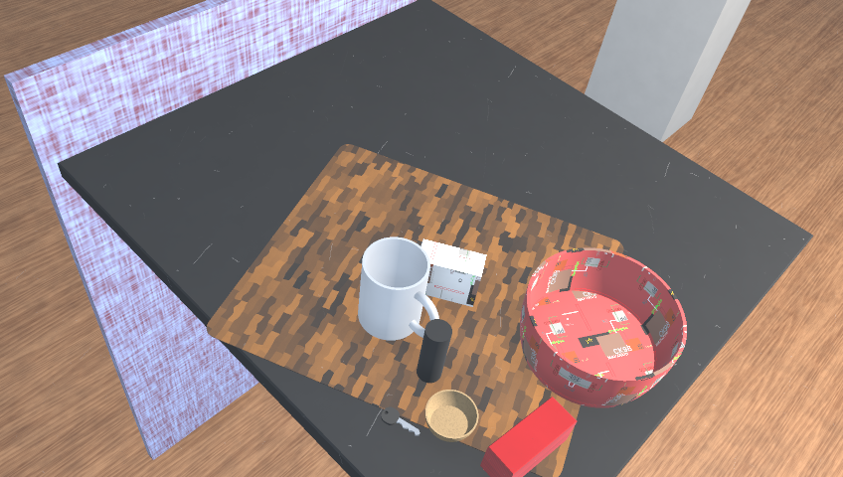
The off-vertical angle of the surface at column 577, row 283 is 13 deg.
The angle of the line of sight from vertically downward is 42 deg.
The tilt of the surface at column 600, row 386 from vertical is 2 deg.
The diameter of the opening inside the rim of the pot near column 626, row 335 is 7 inches.
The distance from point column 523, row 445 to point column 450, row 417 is 4 inches.
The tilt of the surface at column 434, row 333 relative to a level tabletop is 1 deg.
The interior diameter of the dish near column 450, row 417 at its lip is 2 inches.
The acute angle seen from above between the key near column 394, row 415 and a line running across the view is 32 deg.
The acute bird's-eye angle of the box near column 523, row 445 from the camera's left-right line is 40 deg.
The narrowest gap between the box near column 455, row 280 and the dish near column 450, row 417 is 5 inches.
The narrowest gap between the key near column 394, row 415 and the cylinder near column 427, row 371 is 2 inches.
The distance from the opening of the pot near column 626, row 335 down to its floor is 3 inches.
